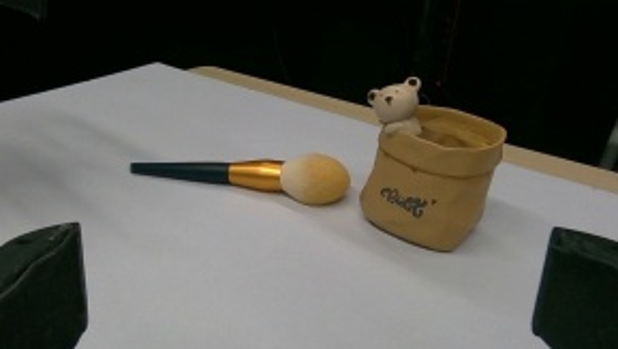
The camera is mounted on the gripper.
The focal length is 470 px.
From this vantage point, how far off is the surface at (90, 176)? (in centimetres) Round it. Number only. 40
the camera and the surface at (428, 328) less than 42 centimeters apart? yes
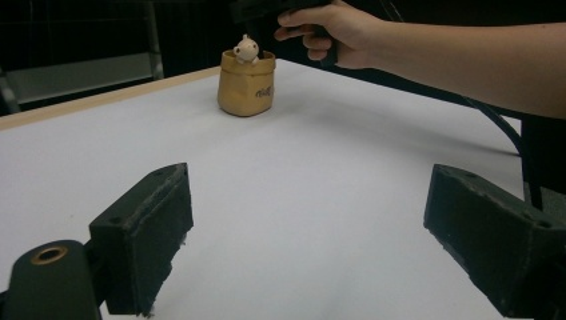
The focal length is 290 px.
From this vantage point, how far off is the surface at (397, 164)? (in centimetres) Round it. Number only. 34
the camera and the surface at (239, 114) less than 60 centimeters apart? yes
